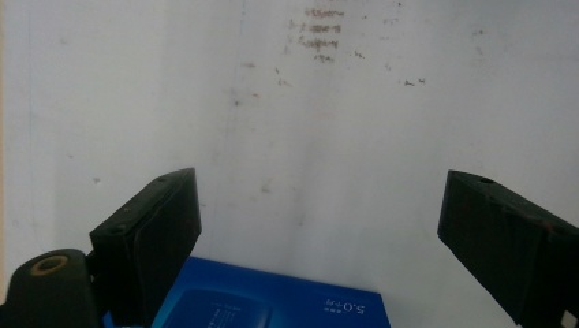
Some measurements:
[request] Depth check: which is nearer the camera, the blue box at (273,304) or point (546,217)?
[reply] point (546,217)
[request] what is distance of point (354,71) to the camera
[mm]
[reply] ~231 millimeters
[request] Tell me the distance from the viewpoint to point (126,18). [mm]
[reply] ~240 millimeters
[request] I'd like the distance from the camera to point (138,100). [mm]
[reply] ~251 millimeters
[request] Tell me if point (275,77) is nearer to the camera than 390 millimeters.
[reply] yes
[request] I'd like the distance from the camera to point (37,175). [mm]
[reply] ~274 millimeters
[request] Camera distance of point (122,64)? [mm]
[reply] ~247 millimeters
